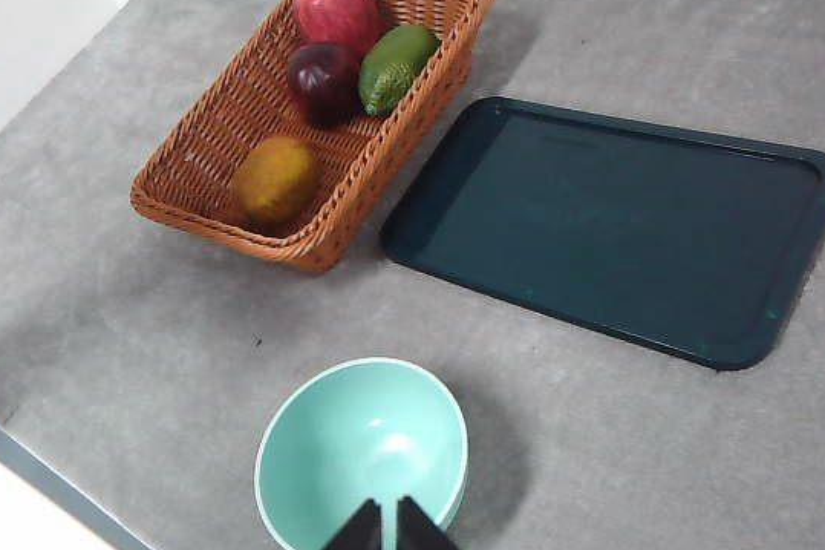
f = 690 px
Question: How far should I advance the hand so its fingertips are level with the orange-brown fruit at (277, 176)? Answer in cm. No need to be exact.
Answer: 41

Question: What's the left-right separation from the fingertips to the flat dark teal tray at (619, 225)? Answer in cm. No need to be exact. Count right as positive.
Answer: 15

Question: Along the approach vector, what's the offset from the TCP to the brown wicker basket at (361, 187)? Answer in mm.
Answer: 374

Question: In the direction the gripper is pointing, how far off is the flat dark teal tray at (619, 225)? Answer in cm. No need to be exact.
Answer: 34

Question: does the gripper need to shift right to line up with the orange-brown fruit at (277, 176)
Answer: No

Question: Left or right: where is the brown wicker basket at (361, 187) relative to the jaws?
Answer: left

